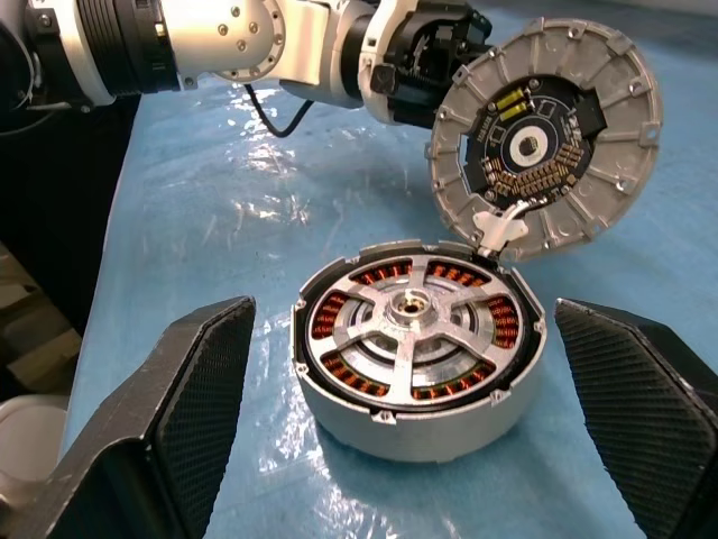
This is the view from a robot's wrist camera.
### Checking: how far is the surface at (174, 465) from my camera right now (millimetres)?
62

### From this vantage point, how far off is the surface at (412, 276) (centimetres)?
17.3

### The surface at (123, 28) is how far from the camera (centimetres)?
21.8

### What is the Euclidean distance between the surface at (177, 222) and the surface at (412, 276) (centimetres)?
20.6

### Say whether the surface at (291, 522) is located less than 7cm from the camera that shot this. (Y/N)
N

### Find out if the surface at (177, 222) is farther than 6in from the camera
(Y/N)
Y

